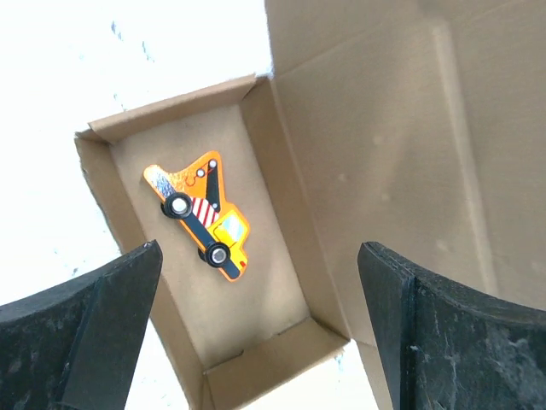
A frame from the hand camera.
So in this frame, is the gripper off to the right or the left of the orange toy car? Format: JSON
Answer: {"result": "right"}
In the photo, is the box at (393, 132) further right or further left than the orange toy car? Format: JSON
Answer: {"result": "right"}
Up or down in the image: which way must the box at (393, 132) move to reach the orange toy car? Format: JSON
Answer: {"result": "down"}
